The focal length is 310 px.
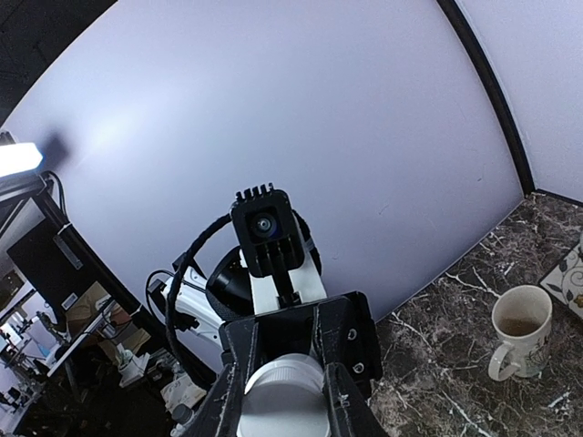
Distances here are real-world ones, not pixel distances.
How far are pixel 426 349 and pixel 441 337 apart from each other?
0.124 ft

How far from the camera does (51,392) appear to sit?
2281 millimetres

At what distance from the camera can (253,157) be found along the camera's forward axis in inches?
23.92

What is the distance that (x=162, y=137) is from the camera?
57.3cm

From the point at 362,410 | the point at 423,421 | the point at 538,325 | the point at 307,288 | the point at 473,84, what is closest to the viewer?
the point at 362,410

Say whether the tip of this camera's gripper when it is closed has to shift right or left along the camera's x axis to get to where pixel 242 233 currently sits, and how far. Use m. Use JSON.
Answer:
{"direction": "left", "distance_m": 0.024}

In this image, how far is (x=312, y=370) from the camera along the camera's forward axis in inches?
3.51

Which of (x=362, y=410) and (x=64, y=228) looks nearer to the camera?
(x=362, y=410)

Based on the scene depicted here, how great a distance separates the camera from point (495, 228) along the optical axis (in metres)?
0.662

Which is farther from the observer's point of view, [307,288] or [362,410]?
[307,288]

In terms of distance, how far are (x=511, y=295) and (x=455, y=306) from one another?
0.219 meters

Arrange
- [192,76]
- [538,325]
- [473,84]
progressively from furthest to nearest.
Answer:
[473,84]
[192,76]
[538,325]

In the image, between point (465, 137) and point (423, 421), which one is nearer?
point (423, 421)

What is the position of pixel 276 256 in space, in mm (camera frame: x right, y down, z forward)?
(-4, 22, 185)

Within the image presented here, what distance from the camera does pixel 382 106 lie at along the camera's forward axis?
1.996 feet

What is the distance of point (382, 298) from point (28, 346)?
349.5cm

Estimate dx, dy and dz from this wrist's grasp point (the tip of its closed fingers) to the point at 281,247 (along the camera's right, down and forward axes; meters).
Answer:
(-0.002, -0.035, 0.091)

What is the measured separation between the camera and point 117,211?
1.970ft

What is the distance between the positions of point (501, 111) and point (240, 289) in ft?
2.491

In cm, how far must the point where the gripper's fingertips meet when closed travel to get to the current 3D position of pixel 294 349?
9.3

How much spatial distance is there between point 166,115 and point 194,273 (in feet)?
1.065

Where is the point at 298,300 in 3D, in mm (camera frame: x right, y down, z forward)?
(10, 55, 205)

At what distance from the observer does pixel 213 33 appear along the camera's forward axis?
0.525m

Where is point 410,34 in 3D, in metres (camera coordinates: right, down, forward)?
(0.281, -0.409, 0.568)

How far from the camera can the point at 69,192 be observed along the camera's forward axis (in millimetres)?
574

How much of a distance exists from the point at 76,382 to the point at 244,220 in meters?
3.821

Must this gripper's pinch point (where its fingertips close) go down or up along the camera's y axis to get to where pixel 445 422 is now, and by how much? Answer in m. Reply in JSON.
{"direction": "down", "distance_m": 0.279}
